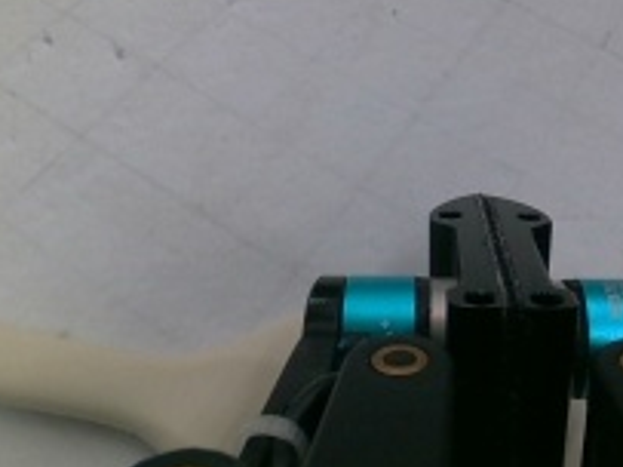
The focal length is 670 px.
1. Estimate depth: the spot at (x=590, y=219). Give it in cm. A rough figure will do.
12cm, roughly.
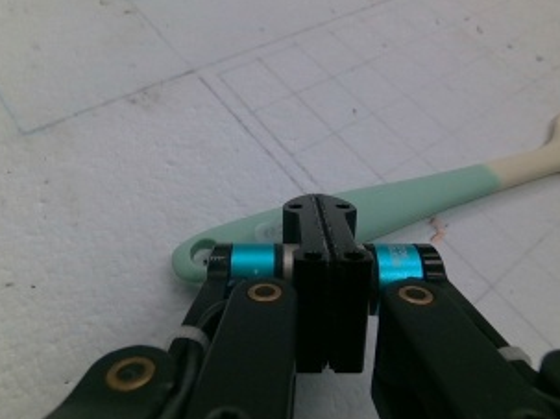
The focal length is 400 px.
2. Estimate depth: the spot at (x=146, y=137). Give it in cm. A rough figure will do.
13cm, roughly.
